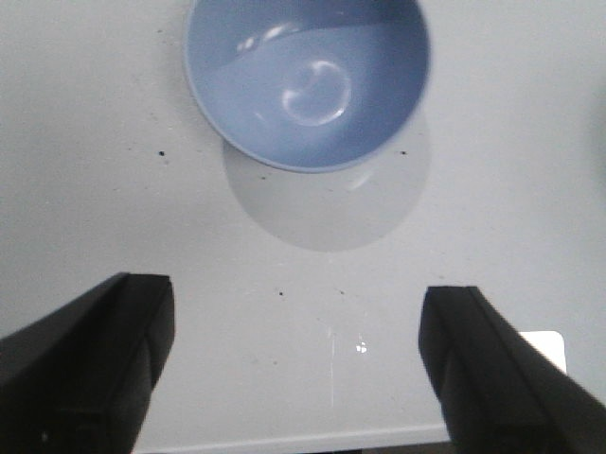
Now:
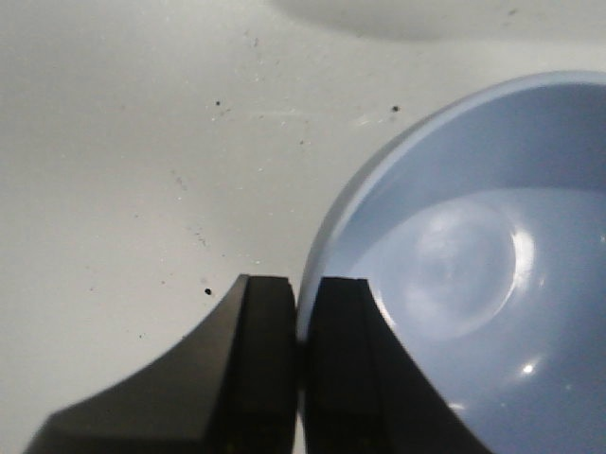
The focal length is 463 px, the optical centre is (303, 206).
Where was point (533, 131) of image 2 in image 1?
out of view
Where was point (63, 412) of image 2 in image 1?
on the gripper
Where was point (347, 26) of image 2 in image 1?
out of view
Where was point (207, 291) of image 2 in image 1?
[164, 155]
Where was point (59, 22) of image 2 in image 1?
out of view
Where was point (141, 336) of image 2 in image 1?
[117, 189]
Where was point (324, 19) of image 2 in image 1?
out of view
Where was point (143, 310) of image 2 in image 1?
[118, 170]
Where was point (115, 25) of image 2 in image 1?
out of view
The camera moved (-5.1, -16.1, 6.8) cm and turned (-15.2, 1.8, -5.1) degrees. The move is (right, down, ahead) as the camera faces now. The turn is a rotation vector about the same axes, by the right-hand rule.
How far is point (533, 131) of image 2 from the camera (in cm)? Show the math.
Match in image 1: out of view, so can't triangulate
Estimated depth ≈ 13.9 cm
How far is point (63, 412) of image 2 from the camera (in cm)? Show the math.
Match in image 1: it moves with the camera, so can't triangulate
Estimated depth ≈ 6.4 cm
